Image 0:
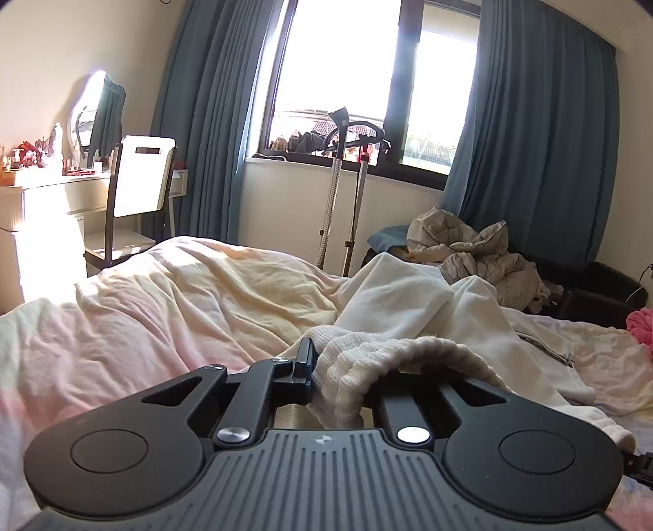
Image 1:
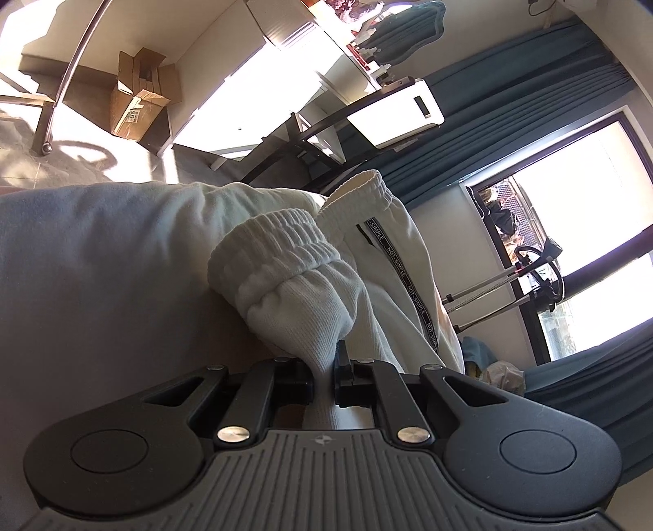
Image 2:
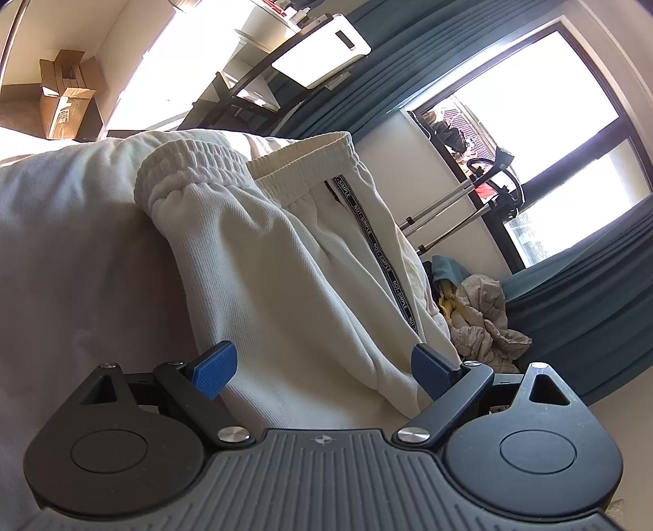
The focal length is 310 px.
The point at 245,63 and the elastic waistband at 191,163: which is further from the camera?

The point at 245,63

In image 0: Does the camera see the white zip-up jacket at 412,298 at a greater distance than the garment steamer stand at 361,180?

No

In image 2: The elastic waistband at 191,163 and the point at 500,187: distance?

140.1 cm

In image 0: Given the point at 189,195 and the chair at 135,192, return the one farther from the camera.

The point at 189,195

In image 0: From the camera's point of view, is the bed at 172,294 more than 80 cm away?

No

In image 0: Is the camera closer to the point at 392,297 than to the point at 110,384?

No

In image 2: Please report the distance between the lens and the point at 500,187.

119.3 cm

